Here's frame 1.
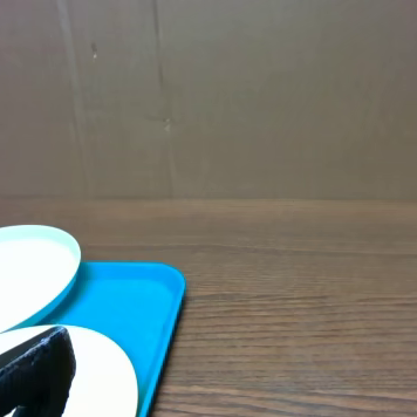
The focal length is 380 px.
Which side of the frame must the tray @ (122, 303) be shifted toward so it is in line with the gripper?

Right

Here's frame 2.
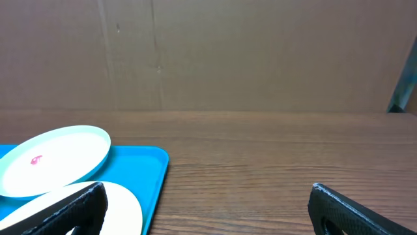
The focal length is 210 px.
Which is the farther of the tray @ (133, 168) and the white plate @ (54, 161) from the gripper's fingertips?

The white plate

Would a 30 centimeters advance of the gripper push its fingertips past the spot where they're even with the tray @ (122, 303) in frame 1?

Yes

